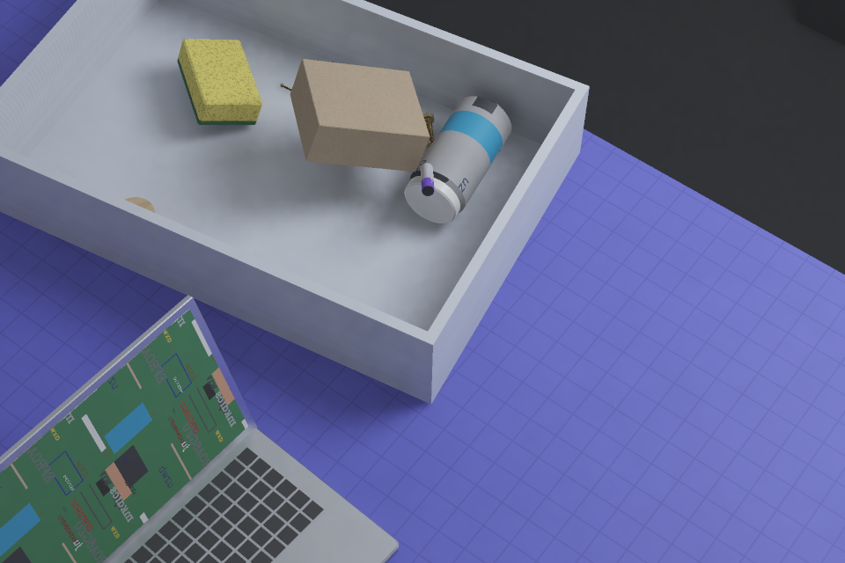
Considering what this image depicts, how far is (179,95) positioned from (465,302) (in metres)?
0.517

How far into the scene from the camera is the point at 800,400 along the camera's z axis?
177.2 centimetres

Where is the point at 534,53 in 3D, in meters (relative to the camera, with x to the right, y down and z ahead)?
(0.216, -0.440, 3.120)

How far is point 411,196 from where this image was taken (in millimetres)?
1877

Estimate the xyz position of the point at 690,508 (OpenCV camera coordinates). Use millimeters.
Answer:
(281, 238, 1695)

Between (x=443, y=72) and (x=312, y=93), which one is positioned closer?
(x=312, y=93)

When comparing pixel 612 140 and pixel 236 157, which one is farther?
pixel 612 140

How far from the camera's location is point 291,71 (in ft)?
6.676

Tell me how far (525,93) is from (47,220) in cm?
57.8

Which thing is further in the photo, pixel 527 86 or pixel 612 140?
pixel 612 140

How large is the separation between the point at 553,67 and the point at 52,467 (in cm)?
176.5

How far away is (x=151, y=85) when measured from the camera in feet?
6.623

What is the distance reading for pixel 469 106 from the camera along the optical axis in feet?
6.276

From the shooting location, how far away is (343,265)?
1865mm

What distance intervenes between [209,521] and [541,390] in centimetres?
38.8

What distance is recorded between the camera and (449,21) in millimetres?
3165

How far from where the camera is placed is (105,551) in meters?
1.629
